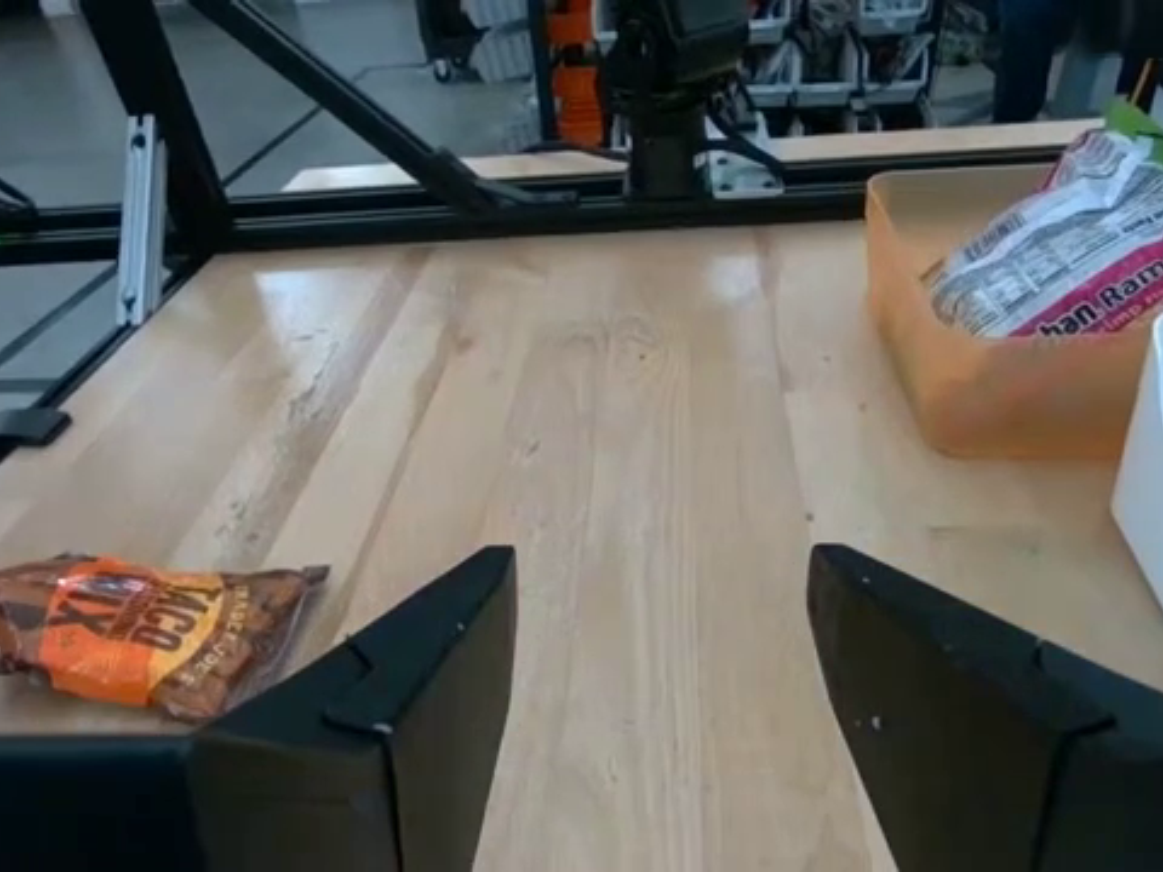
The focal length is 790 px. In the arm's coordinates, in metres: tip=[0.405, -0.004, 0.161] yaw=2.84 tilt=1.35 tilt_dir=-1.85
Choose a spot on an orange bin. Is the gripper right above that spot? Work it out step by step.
Orange bin: at (1013, 398)
Spot straight below the gripper: below the picture
Gap right in the picture ~ 0.159 m
Gap up in the picture ~ 0.200 m
Picture right, in the arm's axes = (cos(yaw), sin(yaw)) = (cos(2.84), sin(2.84)) = (-0.955, 0.297)
Picture up, in the arm's axes = (-sin(yaw), cos(yaw)) = (-0.297, -0.955)
Move = gap right * picture right + gap up * picture up = 0.159 * (-0.955, 0.297) + 0.200 * (-0.297, -0.955) = (-0.211, -0.144) m
Goal = tip + move = (0.405, -0.004) + (-0.211, -0.144) = (0.194, -0.148) m
Distance to move = sqrt((-0.211)**2 + (-0.144)**2) = 0.255 m
Lined up (within 0.02 m)? 0.255 >= 0.02, so no
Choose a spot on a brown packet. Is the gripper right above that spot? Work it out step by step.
Brown packet: at (132, 633)
Spot straight below the gripper: below the picture
Gap right in the picture ~ -0.191 m
Gap up in the picture ~ 0.120 m
Picture right, in the arm's axes = (cos(yaw), sin(yaw)) = (cos(2.84), sin(2.84)) = (-0.955, 0.297)
Picture up, in the arm's axes = (-sin(yaw), cos(yaw)) = (-0.297, -0.955)
Move = gap right * picture right + gap up * picture up = -0.191 * (-0.955, 0.297) + 0.120 * (-0.297, -0.955) = (0.147, -0.171) m
Goal = tip + move = (0.405, -0.004) + (0.147, -0.171) = (0.552, -0.175) m
Distance to move = sqrt(0.147**2 + (-0.171)**2) = 0.225 m
Lined up (within 0.02 m)? 0.225 >= 0.02, so no
